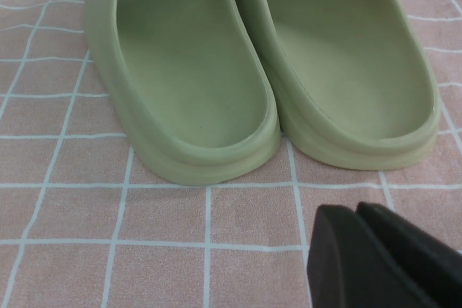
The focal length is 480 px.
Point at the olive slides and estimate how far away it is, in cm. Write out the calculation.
Location: (262, 49)
Opposite edges: (96, 66), (415, 37)
Apparent size = sqrt((415 - 96)^2 + (66 - 37)^2) = 320 px
True size: about 20.4 cm
Distance = focal length * true size / apparent size = 480 * 20.4 / 320 = 30.6 cm
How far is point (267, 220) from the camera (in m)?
0.26
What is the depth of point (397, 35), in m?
0.30
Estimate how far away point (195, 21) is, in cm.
35.0
